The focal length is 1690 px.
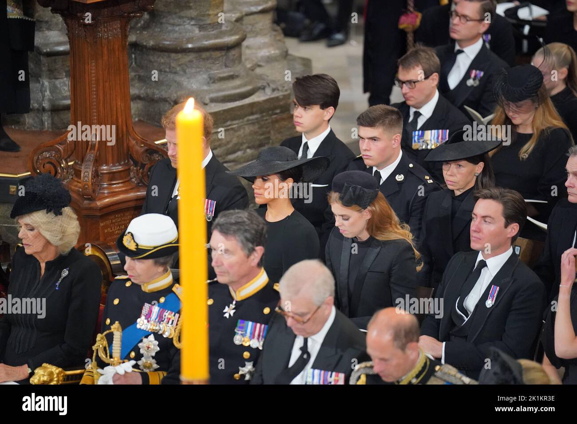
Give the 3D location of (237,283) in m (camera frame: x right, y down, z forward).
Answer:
(-0.19, 0.26, 6.22)

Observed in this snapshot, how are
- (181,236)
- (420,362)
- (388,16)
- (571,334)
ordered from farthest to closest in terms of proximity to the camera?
(388,16)
(571,334)
(420,362)
(181,236)

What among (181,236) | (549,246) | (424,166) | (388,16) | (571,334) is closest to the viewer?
(181,236)

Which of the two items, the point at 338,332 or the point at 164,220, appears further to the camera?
the point at 164,220

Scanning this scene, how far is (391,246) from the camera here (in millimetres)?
7051

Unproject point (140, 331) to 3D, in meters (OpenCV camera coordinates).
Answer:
(-0.57, 0.46, 6.53)

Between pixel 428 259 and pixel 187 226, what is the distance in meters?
5.88

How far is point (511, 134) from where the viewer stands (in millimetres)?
9203

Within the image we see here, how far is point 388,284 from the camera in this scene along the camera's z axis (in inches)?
279

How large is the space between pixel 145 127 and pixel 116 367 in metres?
5.79

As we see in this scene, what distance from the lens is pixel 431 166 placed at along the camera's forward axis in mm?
9781

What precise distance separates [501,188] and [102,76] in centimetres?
279

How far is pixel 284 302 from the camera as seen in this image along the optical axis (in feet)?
18.4

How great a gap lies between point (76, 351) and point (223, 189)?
1.55m

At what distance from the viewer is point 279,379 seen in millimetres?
5746

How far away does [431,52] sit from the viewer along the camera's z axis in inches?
392

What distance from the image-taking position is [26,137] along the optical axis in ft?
37.6

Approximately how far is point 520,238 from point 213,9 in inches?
177

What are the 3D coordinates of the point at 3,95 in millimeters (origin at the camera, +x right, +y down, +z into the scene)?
(-1796, -738, 10672)

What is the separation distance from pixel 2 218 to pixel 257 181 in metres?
3.26

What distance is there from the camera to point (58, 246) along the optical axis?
707 centimetres

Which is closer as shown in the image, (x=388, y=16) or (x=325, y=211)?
(x=325, y=211)

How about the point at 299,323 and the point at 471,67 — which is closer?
the point at 299,323
